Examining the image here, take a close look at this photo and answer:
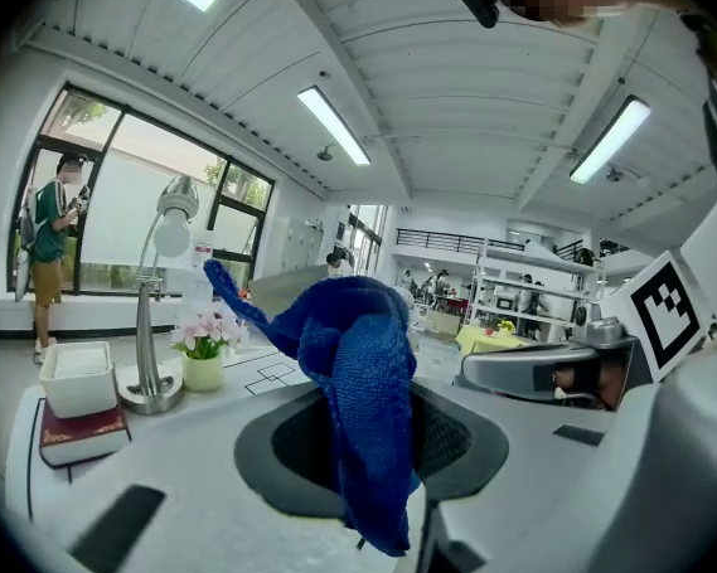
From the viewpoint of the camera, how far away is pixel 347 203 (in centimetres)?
388.8

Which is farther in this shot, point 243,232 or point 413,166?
point 243,232

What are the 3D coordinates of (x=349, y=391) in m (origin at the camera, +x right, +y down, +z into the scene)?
(-0.004, 0.040, 0.067)

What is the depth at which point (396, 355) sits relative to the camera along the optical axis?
69mm

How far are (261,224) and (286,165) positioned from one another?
1.139m

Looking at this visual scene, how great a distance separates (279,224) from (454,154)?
2800 millimetres

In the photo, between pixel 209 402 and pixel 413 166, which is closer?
pixel 209 402

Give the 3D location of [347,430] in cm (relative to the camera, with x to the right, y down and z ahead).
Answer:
(-0.5, 5.7, 6.6)

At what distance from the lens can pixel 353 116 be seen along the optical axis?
68.66 inches

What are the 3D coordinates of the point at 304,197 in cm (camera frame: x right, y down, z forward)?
(-110.9, -181.1, 359.9)

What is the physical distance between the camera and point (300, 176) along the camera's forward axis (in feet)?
10.661

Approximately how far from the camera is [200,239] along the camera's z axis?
1.871m

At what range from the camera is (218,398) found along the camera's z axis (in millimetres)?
342

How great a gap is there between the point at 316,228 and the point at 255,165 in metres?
1.541

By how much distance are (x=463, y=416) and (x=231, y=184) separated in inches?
141.15

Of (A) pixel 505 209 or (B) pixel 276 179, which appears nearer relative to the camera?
(A) pixel 505 209

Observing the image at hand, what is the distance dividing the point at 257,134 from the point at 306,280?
2386mm

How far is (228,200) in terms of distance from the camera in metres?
2.546

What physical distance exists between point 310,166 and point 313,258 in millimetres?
1708

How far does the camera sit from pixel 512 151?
5.126 ft

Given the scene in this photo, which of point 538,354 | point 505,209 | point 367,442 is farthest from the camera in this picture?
point 505,209

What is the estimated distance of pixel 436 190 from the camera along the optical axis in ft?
10.013

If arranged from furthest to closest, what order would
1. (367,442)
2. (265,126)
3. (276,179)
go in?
(276,179)
(265,126)
(367,442)
